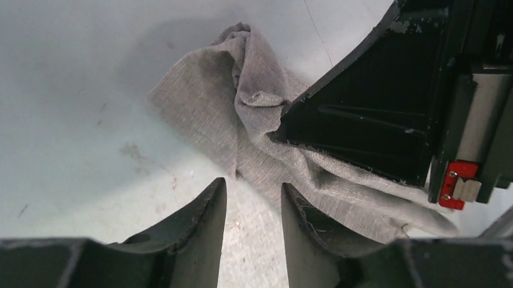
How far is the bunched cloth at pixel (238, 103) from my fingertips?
Looks like 4.8 cm.
